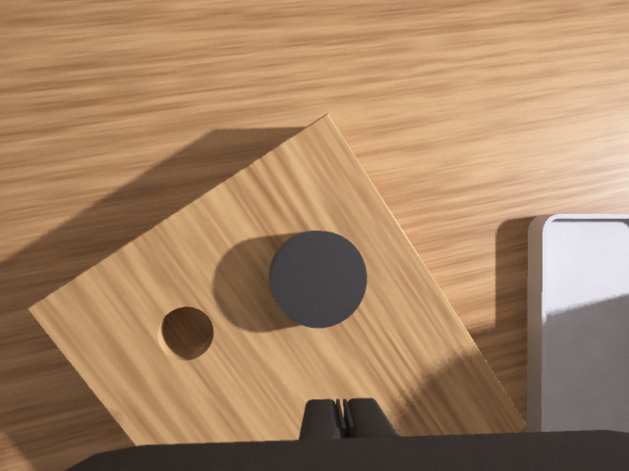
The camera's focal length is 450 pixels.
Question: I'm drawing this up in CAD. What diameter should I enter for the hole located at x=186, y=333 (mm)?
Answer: 20 mm.

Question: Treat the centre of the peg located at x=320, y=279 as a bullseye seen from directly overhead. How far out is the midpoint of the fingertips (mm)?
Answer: 43 mm.

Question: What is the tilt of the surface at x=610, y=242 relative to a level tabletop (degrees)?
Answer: 0 deg.

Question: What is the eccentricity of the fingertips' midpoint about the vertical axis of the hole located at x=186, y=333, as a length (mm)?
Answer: 53 mm.

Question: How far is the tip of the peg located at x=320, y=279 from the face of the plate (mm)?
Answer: 10 mm.

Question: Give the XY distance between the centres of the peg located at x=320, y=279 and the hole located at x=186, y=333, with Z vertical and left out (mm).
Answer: 51 mm.

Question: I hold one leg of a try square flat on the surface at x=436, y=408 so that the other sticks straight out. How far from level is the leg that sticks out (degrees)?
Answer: 90 deg.

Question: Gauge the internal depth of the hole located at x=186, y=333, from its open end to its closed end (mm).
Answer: 19 mm.

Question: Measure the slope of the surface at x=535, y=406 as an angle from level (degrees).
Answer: 90 deg.

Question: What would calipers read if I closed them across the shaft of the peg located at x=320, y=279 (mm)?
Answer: 35 mm.

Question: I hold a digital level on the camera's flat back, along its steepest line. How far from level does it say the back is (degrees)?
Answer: 11 deg.

